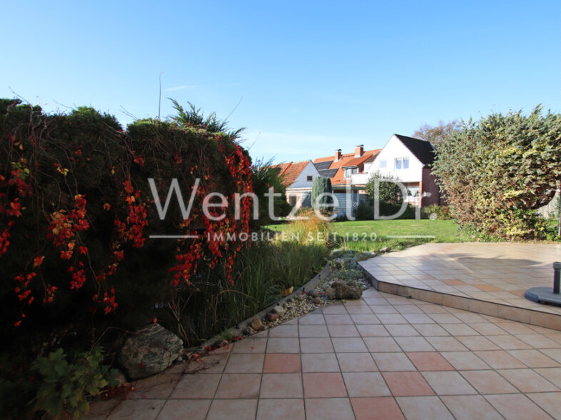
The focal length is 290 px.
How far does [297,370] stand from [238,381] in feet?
1.57

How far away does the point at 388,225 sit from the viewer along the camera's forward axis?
1334 cm

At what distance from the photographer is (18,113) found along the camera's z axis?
1774mm

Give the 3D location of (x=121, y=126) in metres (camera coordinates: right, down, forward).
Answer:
(-1.19, -0.63, 2.23)

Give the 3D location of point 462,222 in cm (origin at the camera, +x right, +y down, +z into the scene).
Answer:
(591, 40, 912)

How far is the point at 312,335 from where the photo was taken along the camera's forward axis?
3.00 meters

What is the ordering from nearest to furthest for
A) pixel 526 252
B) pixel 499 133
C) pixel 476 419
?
1. pixel 476 419
2. pixel 526 252
3. pixel 499 133

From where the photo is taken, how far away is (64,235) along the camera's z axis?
5.50 feet

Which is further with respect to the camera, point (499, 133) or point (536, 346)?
point (499, 133)

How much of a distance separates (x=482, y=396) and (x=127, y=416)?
2.38 metres

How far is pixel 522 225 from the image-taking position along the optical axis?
802cm

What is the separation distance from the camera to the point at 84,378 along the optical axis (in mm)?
1783

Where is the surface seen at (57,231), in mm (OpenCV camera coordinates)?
(-1216, 118, 1642)

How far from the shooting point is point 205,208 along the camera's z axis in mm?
2558

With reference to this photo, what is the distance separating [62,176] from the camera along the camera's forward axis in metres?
1.84

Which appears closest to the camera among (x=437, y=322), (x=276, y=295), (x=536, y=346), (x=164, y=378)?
(x=164, y=378)

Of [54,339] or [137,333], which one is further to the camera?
[137,333]

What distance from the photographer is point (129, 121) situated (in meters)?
2.37

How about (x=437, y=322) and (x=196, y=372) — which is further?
(x=437, y=322)

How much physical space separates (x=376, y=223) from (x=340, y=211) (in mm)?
3206

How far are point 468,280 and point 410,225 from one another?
9.48m

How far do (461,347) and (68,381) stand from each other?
3.10 m

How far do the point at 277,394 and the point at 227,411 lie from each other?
367 millimetres
